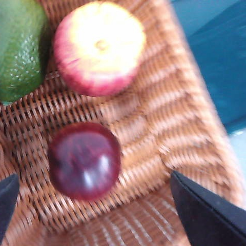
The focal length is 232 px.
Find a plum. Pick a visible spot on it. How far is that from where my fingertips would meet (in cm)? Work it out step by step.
Where the fingertips would meet: pixel (97, 179), depth ≈ 12.3 cm
Plum: pixel (84, 160), depth ≈ 15.7 cm
Forward = object depth − fingertip depth = 15.7 − 12.3 = 3.4 cm
Right of the fingertips ≈ -0.9 cm
Down from the fingertips ≈ -0.4 cm
Distance = √(forward² + right² + down²) = √(3.4² + (-0.9)² + (-0.4)²) = 3.5 cm
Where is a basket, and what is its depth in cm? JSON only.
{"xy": [143, 154], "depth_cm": 22.7}
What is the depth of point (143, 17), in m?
0.198
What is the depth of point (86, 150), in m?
0.159
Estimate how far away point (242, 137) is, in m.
0.251
